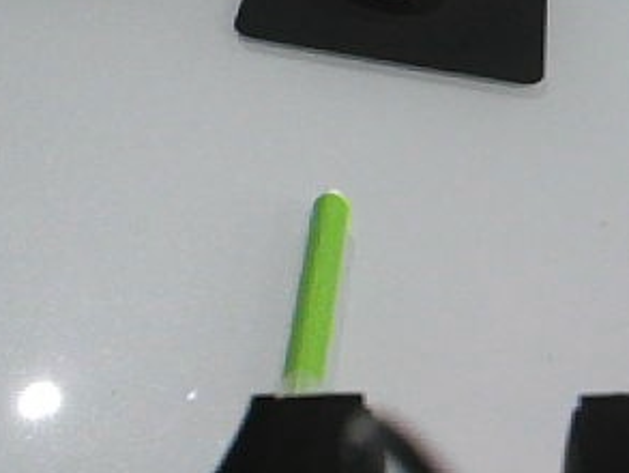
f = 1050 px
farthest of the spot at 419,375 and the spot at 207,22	The spot at 207,22
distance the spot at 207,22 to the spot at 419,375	9.2 inches
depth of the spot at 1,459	15.5 inches
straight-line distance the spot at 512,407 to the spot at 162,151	7.8 inches
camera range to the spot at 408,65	21.4 inches
